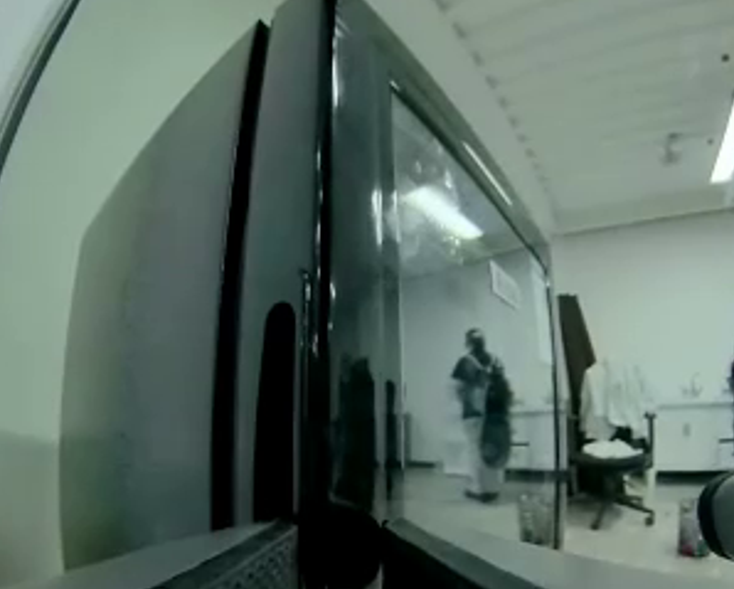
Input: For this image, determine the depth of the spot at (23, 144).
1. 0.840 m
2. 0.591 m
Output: 2. 0.591 m
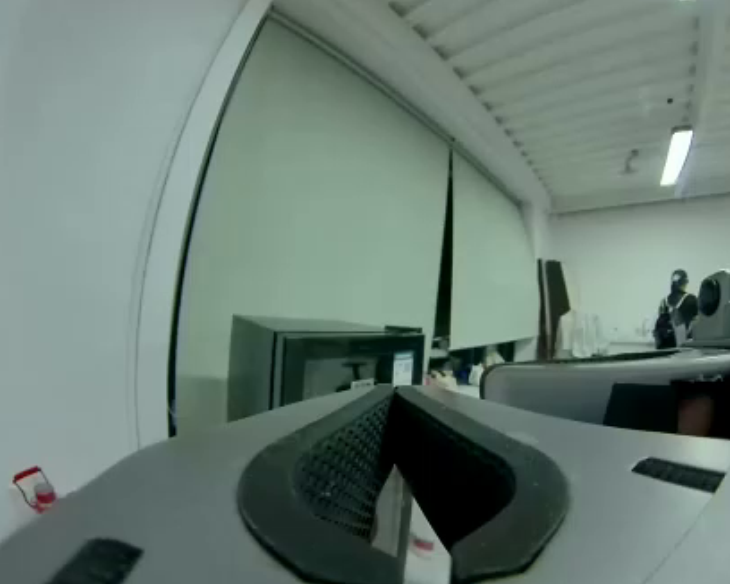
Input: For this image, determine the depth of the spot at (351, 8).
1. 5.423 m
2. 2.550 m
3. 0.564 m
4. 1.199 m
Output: 4. 1.199 m
